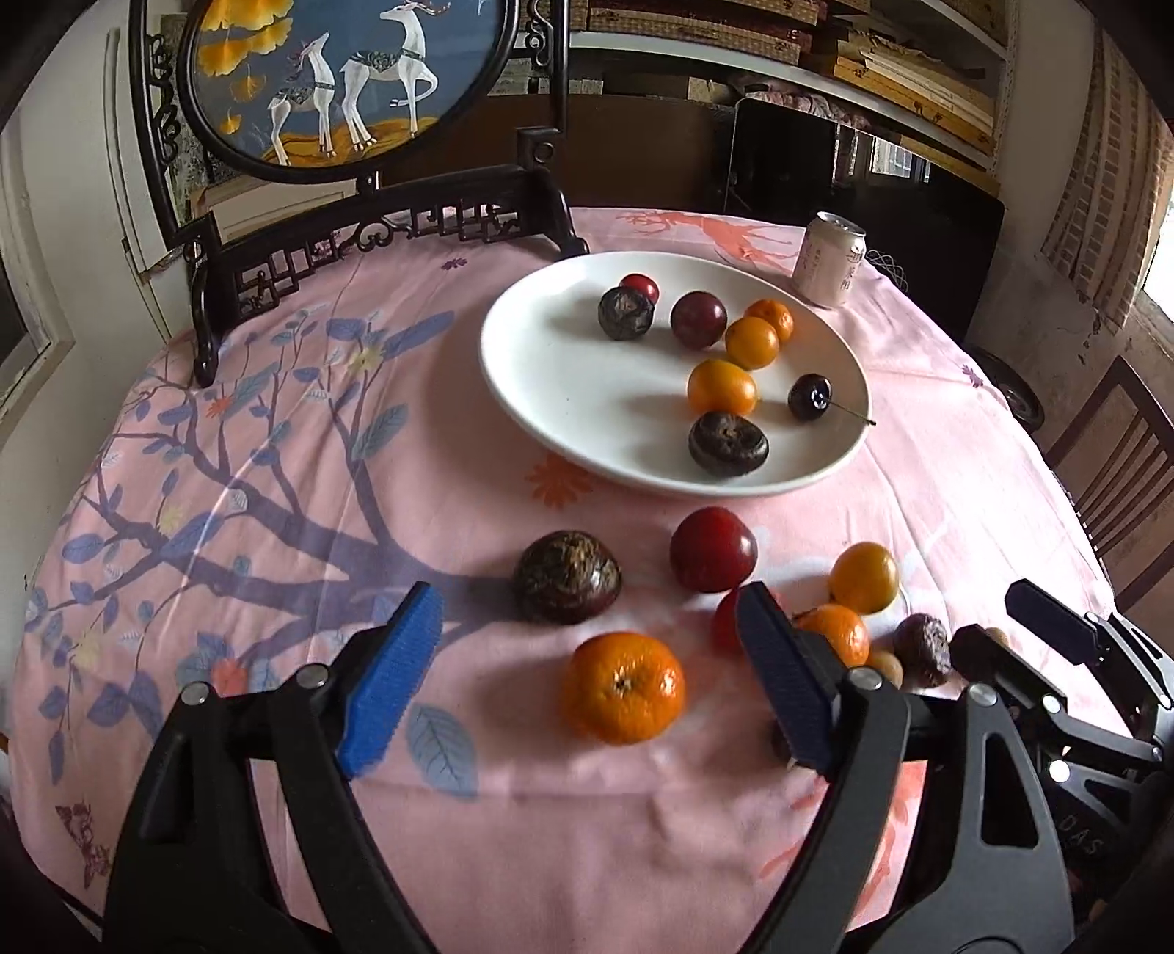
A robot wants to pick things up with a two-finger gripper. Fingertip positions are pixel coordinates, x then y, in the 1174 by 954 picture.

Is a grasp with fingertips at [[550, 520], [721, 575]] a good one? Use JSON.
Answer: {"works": false, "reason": "slips"}

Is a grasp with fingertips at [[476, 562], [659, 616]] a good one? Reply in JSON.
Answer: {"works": true}

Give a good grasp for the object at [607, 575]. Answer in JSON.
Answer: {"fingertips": [[490, 583], [642, 585]]}

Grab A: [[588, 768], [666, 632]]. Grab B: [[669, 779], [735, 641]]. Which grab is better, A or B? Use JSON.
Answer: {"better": "A", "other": "slips"}

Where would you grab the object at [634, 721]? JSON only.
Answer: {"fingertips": [[546, 655], [695, 733]]}

